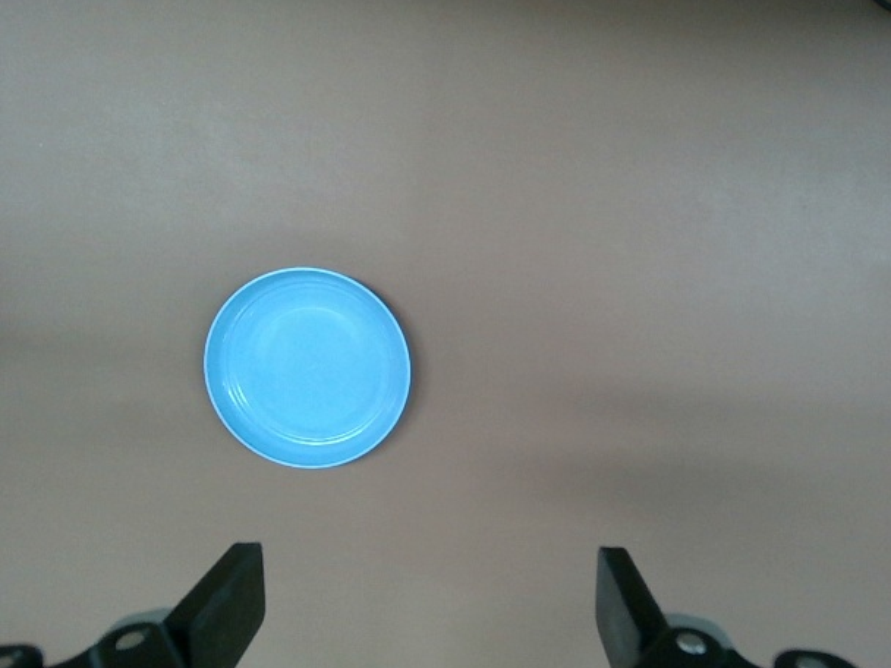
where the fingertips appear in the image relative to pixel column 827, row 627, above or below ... above
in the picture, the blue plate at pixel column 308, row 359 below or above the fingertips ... above
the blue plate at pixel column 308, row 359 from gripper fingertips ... 43.3 centimetres
